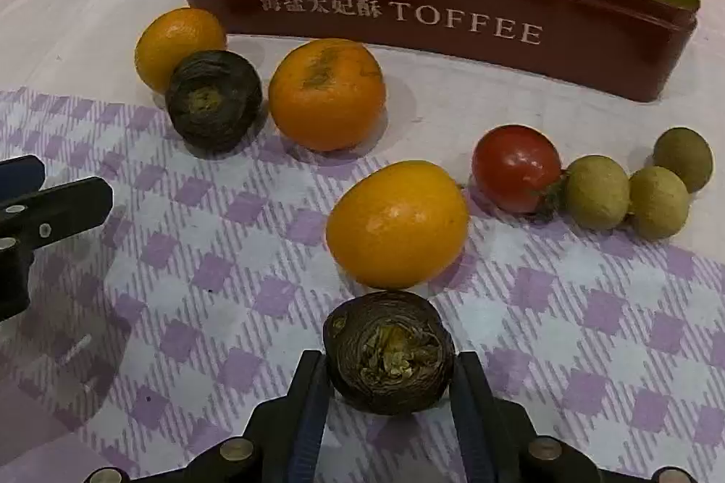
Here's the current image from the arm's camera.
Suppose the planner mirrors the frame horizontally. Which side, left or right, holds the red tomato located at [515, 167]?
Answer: left
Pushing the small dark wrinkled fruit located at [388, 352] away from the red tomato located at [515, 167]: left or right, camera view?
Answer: left
